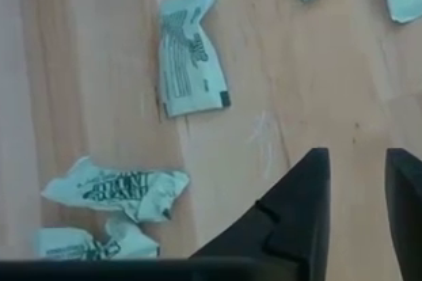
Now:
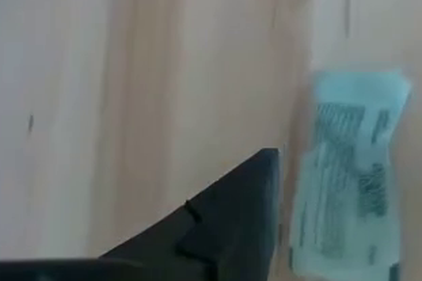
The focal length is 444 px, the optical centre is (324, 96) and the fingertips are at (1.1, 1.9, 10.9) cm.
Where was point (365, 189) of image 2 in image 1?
[193, 49]
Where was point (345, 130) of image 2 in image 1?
[177, 23]
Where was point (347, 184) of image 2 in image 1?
[183, 51]
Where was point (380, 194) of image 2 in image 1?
[202, 50]
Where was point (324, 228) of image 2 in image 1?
[178, 82]
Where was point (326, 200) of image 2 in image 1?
[174, 65]
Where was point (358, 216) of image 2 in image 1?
[193, 65]
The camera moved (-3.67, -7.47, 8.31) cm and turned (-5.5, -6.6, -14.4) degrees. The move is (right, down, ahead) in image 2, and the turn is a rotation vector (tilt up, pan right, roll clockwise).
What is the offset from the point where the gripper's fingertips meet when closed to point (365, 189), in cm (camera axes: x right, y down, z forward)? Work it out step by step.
In image 1: (193, 49)
Lens distortion: small
Corrected for the turn = (193, 49) rotated by (5.5, 6.6, 14.4) degrees = (266, -17)
Shift in y = -17 - 189 = -206 px
Pixels from centre = -17 - 96 = -113 px
Depth = (focal length * move down - pixels from centre * move ahead) / shift = (444 * (-7.47) - (-113) * 8.31) / (-206) = (-3316.68 - (-939.03)) / (-206) = -2377.65 / (-206) = 11.5 cm
Right of the camera = (x - centre x) * depth / focal length = (365 - 324) * 11.5 / 444 = 1.1 cm
Down from the camera = (y - centre y) * depth / focal length = (189 - 96) * 11.5 / 444 = 2.4 cm
From the fingertips = (right, down, depth) - fingertips = (1.1, 2.4, 11.5) - (1.1, 1.9, 10.9) = (0.0, 0.5, 0.6) cm
Would the fingertips close on that exact spot? yes
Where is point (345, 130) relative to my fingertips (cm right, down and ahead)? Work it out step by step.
In image 1: (177, 23)
Lens distortion: small
Corrected for the turn = (177, 23) rotated by (5.5, 6.6, 14.4) degrees = (256, -47)
Shift in y = -47 - 130 = -177 px
Pixels from centre = -47 - 96 = -143 px
Depth = (focal length * move down - pixels from centre * move ahead) / shift = (444 * (-7.47) - (-143) * 8.31) / (-177) = (-3316.68 - (-1188.33)) / (-177) = -2128.35 / (-177) = 12.0 cm
Right of the camera = (x - centre x) * depth / focal length = (345 - 324) * 12.0 / 444 = 0.6 cm
Down from the camera = (y - centre y) * depth / focal length = (130 - 96) * 12.0 / 444 = 0.9 cm
From the fingertips = (right, down, depth) - fingertips = (0.6, 0.9, 12.0) - (1.1, 1.9, 10.9) = (-0.5, -1.0, 1.1) cm
Would the fingertips close on that exact spot? maybe
